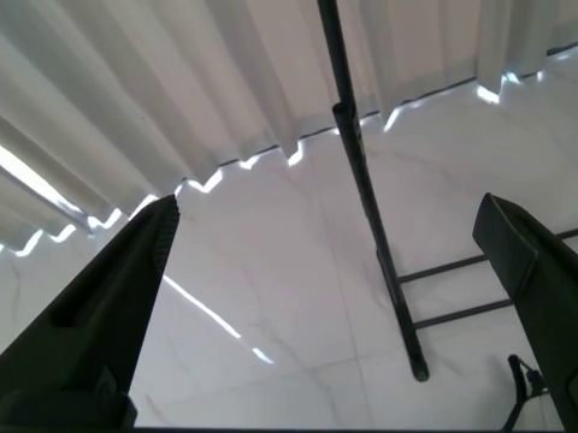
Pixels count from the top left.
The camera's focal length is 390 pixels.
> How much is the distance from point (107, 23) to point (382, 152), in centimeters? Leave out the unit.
96
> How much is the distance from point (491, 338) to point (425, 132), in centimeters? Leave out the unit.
76
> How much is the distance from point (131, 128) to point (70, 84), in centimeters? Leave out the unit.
24
